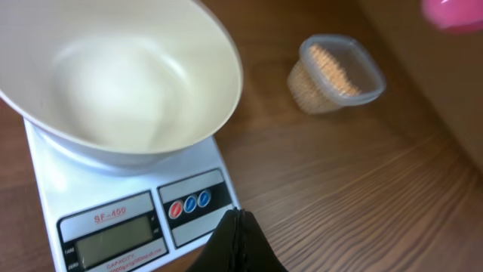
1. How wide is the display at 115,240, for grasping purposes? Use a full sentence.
The display at 115,240 is roughly 19 mm across.
